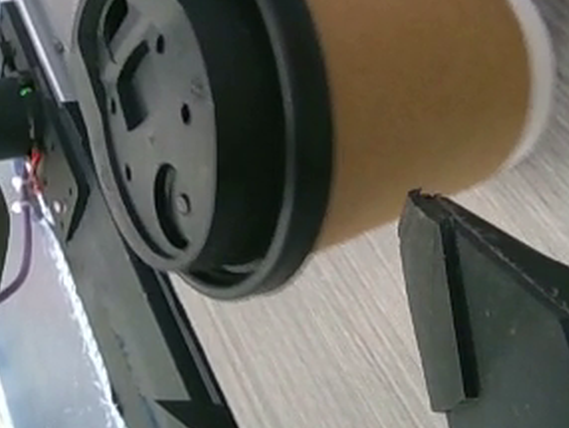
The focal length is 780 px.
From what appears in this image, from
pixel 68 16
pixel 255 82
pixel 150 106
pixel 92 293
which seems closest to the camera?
pixel 255 82

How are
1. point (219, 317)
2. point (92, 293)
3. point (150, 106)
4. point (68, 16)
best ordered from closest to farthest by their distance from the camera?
point (150, 106) → point (219, 317) → point (68, 16) → point (92, 293)

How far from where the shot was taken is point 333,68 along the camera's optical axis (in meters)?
0.147

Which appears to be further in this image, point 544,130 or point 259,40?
point 544,130

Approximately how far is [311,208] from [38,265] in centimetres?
55.1

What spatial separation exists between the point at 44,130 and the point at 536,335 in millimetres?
507

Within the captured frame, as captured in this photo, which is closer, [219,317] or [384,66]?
[384,66]

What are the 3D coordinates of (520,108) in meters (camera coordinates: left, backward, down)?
(-0.056, -0.190, -0.026)

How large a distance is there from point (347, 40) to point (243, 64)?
0.021m

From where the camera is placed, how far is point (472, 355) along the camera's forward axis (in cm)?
12.0

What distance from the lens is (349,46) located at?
15.0cm

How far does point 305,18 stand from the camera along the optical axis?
0.145 meters

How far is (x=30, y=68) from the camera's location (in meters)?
0.565

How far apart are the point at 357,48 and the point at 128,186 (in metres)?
0.065

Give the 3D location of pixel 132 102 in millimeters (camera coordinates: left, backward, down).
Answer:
(35, -174, -25)

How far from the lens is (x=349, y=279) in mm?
297

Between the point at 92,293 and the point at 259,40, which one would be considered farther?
the point at 92,293

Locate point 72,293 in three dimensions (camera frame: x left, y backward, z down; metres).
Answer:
(0.160, -0.588, 0.060)

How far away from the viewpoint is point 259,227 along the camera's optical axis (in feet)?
0.512

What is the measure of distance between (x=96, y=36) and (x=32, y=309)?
1.868 feet

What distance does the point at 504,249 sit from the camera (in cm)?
11.5

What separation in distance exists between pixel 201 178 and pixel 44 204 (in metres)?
0.496

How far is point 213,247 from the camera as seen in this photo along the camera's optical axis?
156mm
